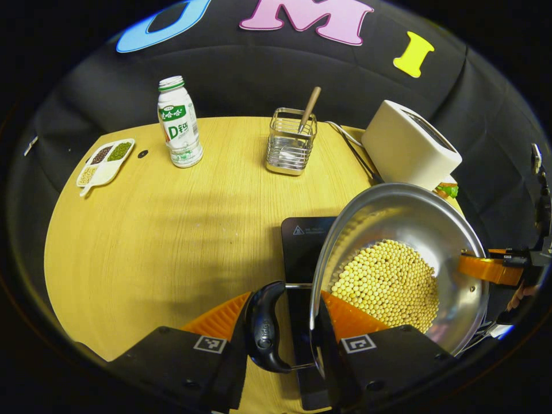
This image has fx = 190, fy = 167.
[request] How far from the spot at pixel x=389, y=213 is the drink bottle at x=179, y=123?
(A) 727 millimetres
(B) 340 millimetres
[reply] (B) 340 millimetres
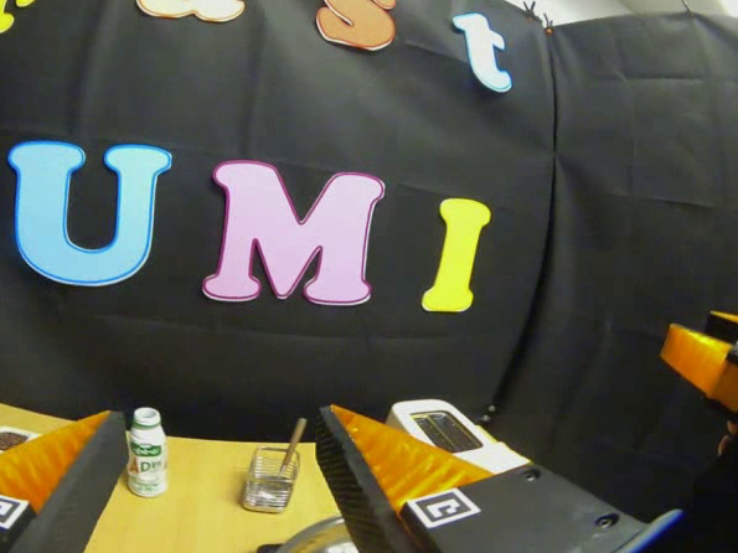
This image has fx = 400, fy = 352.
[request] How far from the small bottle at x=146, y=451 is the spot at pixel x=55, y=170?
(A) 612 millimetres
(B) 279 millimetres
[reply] (A) 612 millimetres
